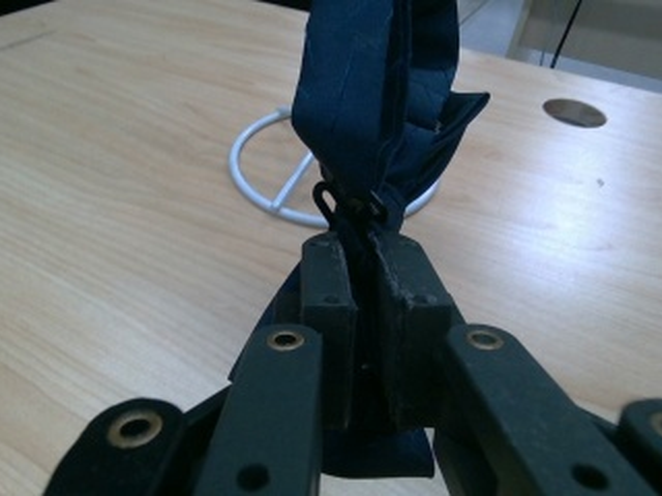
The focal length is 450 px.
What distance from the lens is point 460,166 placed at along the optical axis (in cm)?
30.2

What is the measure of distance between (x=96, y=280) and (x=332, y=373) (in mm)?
180

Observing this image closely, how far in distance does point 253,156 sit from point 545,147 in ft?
0.683

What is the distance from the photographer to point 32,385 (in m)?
0.175

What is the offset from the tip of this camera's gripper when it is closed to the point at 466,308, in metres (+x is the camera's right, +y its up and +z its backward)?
(0.058, -0.023, -0.103)

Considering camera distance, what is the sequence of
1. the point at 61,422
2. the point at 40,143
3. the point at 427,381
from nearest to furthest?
1. the point at 427,381
2. the point at 61,422
3. the point at 40,143

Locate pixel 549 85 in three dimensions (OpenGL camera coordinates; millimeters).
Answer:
(195, 146, -404)

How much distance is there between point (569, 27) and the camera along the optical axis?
4.036 feet

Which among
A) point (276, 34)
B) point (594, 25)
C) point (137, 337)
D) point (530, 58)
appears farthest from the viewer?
point (530, 58)

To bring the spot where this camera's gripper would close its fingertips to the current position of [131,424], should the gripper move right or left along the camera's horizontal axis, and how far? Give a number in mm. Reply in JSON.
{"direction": "left", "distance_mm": 32}

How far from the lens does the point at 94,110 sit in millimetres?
329

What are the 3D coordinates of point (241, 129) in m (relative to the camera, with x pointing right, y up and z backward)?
(-0.065, 0.085, -0.321)

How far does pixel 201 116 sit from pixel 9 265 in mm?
167

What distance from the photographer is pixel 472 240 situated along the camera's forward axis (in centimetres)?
25.1

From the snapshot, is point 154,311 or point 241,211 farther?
point 241,211

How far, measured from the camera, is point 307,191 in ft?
0.900

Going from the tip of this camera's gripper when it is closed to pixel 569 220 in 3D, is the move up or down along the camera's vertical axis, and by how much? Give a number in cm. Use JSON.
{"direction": "up", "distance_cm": 2.3}

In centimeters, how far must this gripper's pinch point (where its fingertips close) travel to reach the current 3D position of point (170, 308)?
12.5

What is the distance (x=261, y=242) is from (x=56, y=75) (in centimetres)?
27.0

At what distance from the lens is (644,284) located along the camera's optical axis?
0.771ft

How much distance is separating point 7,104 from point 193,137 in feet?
0.494

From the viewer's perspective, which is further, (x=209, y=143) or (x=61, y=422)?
(x=209, y=143)

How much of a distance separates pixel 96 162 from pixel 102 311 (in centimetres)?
12.5

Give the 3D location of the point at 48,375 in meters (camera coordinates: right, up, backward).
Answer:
(-0.115, -0.052, -0.179)

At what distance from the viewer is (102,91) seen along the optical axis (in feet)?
1.149

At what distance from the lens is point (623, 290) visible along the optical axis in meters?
0.231

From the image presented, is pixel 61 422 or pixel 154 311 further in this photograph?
pixel 154 311
